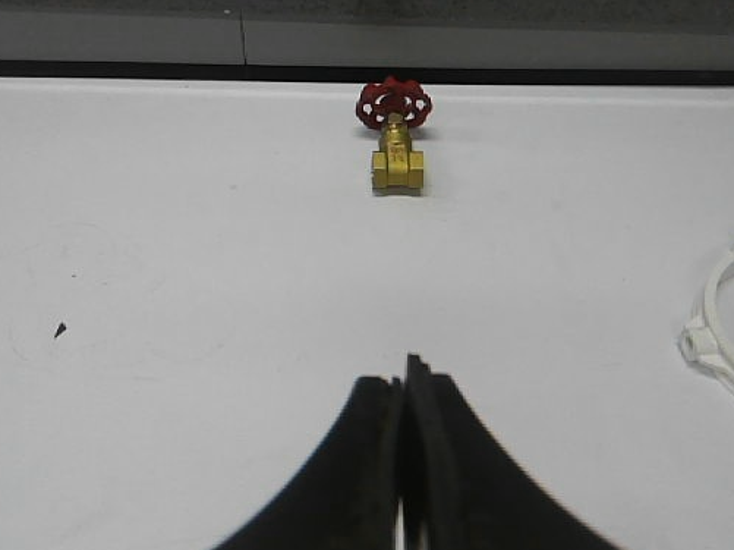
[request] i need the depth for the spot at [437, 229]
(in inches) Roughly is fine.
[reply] About 18 inches
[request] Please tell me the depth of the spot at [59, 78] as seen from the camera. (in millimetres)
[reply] About 540 millimetres
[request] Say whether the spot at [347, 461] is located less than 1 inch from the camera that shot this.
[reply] No
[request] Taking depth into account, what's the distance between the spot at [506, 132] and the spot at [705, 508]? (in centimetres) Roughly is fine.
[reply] About 29 centimetres
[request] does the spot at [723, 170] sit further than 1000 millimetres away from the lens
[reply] No
